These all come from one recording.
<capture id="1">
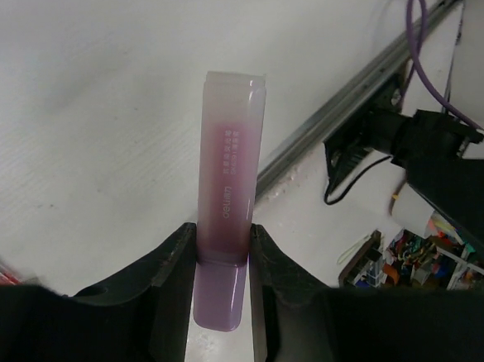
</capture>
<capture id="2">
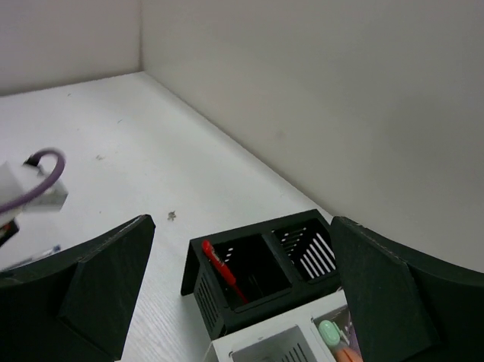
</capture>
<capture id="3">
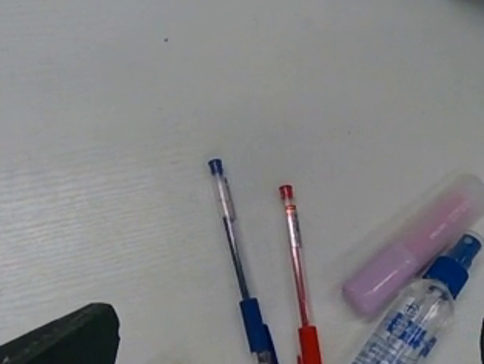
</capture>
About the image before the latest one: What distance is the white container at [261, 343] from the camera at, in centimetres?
27.6
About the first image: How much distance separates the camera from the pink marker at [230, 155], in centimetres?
12.0
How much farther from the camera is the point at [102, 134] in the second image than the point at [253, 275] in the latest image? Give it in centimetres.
28.8
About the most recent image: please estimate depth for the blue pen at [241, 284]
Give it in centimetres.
33.2
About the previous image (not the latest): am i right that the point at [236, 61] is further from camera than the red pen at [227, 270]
Yes.
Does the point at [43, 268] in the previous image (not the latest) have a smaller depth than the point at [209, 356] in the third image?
Yes.
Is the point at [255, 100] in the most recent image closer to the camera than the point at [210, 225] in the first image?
No.
